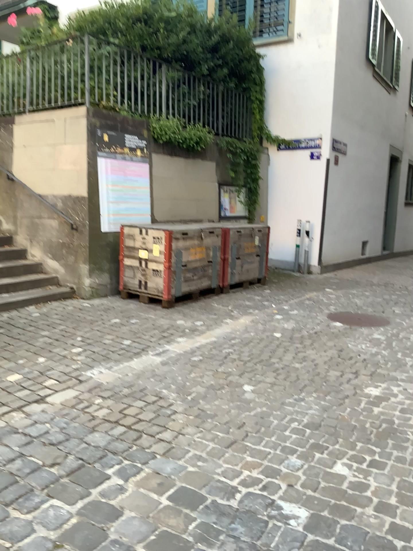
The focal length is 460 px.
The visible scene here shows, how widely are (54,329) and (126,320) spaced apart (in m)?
0.77

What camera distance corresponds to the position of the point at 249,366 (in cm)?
356

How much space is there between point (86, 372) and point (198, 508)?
1.72 m

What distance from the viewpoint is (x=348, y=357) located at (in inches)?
148

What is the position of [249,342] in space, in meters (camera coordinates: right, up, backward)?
(0.40, -0.66, -4.16)

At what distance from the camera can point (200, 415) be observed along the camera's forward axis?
8.91 ft

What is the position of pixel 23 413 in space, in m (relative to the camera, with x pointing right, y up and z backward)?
(-1.09, -0.86, -2.73)

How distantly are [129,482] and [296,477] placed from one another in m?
0.76

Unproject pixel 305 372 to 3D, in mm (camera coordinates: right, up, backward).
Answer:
(746, -769, -3420)

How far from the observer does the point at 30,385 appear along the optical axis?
312 cm

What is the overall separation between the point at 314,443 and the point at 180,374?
1.24 metres

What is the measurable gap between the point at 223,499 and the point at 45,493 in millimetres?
776

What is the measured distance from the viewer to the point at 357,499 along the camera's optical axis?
192cm

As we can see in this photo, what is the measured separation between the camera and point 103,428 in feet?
8.38

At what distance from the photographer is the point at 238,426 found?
258cm

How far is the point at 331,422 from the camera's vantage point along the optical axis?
2.63 meters

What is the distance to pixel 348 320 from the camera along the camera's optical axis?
192 inches
